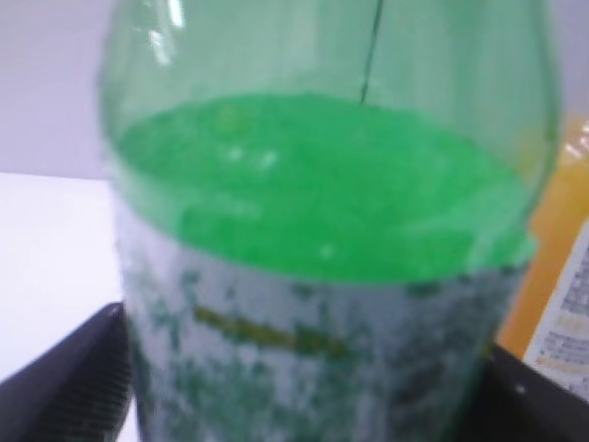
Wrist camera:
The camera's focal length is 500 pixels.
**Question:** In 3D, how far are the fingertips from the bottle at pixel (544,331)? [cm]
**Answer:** about 8.7 cm

